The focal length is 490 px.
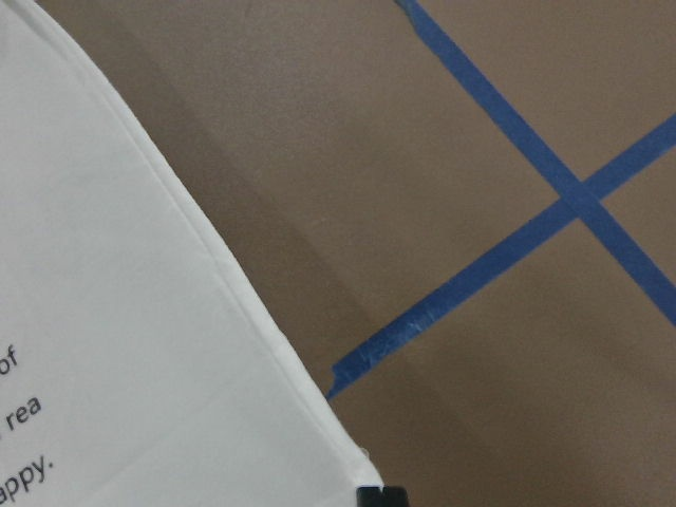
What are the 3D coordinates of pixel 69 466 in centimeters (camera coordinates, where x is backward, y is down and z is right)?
(-17.9, 7.9, -9.9)

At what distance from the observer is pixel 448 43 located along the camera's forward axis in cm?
21.6

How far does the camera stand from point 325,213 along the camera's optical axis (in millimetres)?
206

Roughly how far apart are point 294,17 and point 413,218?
112 millimetres

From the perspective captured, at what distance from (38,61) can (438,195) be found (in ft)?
0.61

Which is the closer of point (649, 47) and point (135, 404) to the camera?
point (135, 404)

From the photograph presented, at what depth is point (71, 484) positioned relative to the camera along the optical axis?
0.582ft

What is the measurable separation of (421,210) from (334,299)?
5.1 cm

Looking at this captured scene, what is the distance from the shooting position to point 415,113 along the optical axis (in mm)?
211

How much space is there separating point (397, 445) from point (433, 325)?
47 mm

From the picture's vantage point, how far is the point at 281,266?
0.669 ft

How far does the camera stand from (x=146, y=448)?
6.88 inches

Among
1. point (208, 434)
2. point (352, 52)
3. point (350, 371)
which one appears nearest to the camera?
point (208, 434)

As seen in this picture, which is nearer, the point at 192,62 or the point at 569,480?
the point at 569,480

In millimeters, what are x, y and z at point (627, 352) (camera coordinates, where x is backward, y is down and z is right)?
(-181, 37, 107)

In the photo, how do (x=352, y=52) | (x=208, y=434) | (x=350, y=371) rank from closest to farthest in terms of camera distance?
(x=208, y=434)
(x=350, y=371)
(x=352, y=52)

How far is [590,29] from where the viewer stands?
0.685ft

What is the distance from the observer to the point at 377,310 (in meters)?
0.20

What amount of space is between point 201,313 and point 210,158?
0.07m

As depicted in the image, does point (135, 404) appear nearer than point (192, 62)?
Yes

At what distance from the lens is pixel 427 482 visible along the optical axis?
0.18m

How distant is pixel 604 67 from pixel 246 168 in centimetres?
15.8

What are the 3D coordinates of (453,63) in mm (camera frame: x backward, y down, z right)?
(-213, -82, 50)
